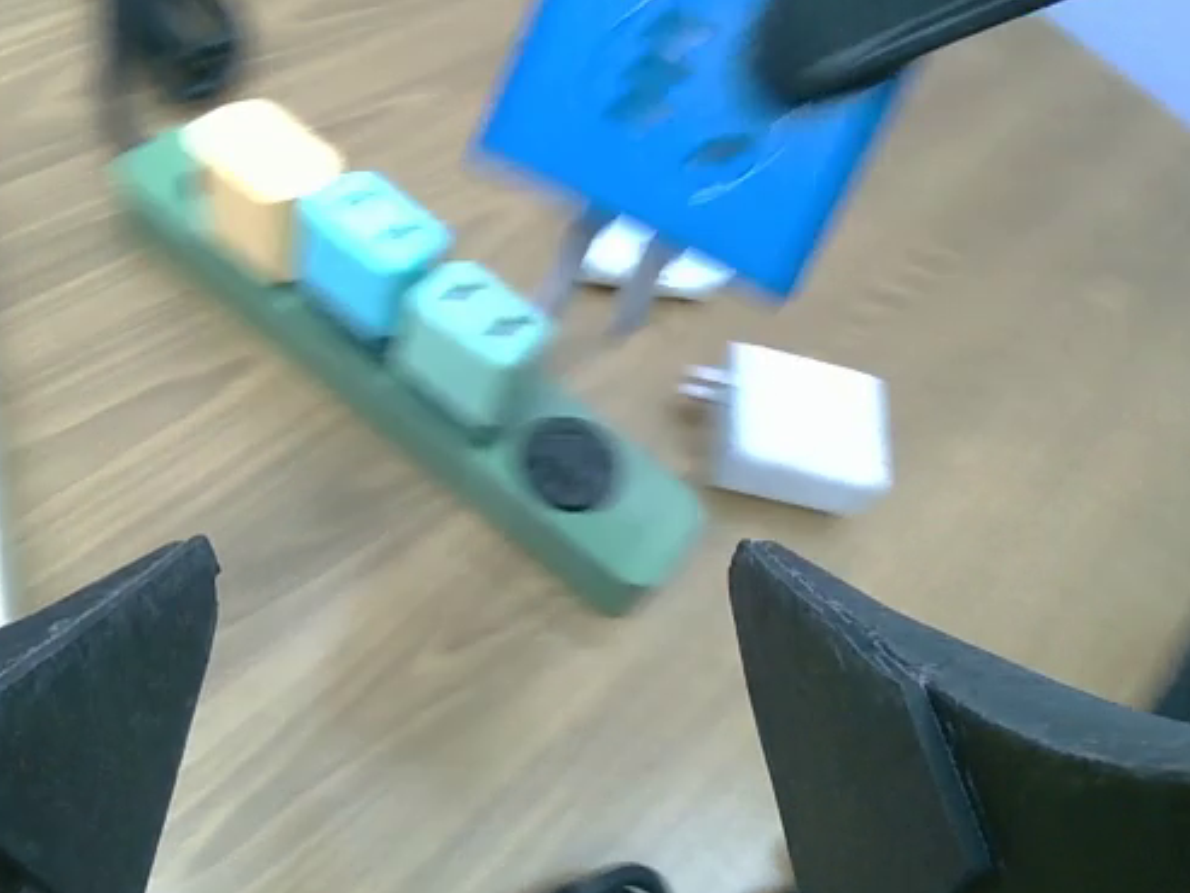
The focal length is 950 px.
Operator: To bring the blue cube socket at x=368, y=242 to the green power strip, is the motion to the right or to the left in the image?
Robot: right
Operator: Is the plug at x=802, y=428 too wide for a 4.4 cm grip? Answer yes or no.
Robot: Yes
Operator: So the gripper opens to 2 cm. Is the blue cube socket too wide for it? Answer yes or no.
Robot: Yes
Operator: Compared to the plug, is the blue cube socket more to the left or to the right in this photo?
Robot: left
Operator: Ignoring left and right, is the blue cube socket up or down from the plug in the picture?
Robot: up
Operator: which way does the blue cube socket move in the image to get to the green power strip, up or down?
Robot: down
